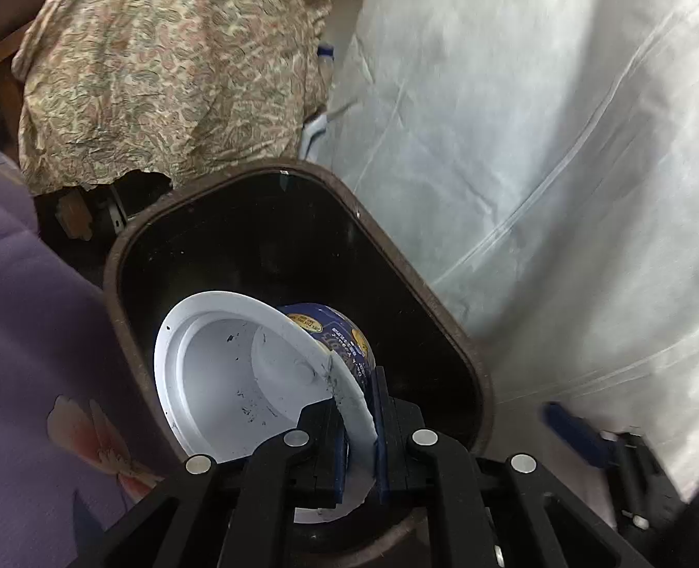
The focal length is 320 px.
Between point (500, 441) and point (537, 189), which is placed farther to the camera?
point (500, 441)

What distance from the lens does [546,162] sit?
20.7cm

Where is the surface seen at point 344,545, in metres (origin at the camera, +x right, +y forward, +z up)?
(-0.005, 0.149, -0.163)

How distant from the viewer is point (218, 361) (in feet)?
0.384

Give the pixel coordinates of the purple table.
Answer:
(13, 311)

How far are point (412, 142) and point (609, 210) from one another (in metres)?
0.192

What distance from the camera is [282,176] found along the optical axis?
26.5 cm

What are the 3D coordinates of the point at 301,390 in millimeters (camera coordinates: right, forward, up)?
(-20, 128, -45)

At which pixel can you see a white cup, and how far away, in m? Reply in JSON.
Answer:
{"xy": [235, 378], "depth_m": 0.124}

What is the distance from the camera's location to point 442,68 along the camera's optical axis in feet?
0.726

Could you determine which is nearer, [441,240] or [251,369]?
[251,369]

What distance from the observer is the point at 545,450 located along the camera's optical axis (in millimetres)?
203

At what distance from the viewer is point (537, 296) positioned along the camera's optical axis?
0.790ft

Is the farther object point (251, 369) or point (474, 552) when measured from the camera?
point (251, 369)

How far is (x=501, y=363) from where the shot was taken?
0.290m

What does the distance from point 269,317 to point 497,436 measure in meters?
0.292

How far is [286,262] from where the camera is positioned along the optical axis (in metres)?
0.381

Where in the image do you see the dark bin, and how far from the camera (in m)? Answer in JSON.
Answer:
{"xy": [442, 332], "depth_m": 0.232}

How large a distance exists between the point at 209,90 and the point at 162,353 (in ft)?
1.678

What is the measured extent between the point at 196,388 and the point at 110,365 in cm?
18.0
